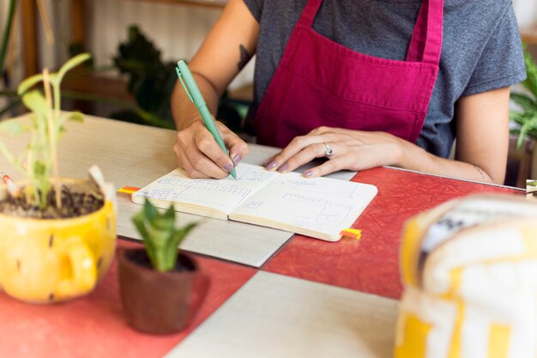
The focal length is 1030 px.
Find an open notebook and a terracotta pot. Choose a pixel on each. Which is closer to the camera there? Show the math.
Open notebook: pixel (266, 199), depth ≈ 108.2 cm
Terracotta pot: pixel (159, 292), depth ≈ 80.8 cm
Comparison: 80.8 < 108.2
Closer: terracotta pot
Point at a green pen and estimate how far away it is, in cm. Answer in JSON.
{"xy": [200, 105], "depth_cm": 115.1}
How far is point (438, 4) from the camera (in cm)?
132.2
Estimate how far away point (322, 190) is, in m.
1.122
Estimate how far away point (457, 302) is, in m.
0.773
